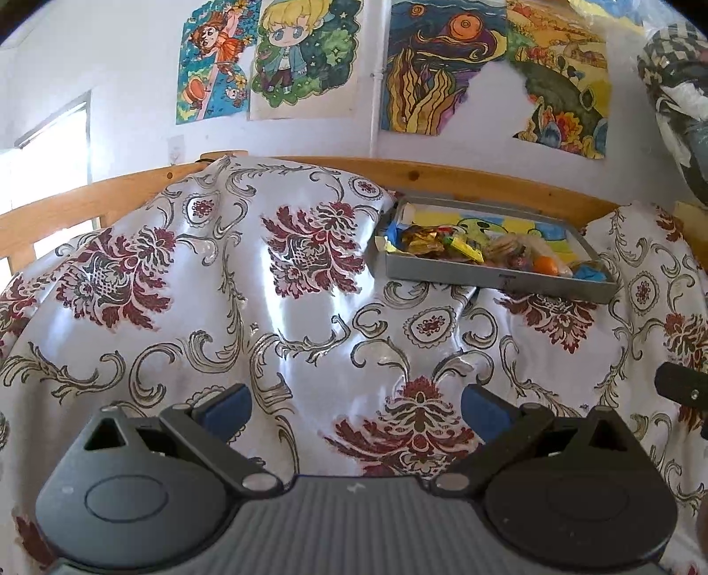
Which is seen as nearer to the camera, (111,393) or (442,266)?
(111,393)

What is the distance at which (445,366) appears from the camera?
334 mm

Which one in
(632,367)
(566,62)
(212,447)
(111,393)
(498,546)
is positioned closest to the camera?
(498,546)

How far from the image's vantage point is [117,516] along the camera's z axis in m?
0.037

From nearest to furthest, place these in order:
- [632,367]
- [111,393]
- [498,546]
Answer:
1. [498,546]
2. [111,393]
3. [632,367]

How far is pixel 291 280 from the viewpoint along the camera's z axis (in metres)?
0.403

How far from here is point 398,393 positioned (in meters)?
0.323

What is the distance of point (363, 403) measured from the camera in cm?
30.8

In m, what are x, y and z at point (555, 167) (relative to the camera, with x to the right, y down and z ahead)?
(0.436, -0.310, 0.581)

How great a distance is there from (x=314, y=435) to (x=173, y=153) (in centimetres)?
86.6

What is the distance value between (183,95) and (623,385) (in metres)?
1.096

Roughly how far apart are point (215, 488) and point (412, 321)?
0.355 m

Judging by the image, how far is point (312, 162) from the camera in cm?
62.6

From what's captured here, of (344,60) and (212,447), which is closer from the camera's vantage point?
(212,447)

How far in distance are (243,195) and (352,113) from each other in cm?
35.4

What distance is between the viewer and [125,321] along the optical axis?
0.268 meters

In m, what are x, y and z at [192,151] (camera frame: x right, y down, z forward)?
(-0.441, -0.416, 0.725)

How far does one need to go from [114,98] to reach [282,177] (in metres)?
0.834

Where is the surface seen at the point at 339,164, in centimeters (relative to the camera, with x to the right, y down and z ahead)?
(-3.6, -28.8, 61.5)

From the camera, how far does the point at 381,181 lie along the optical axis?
61.7cm

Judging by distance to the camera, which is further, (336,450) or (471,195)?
(471,195)

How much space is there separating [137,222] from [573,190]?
83.0 cm

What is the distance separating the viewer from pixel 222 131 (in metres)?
0.686
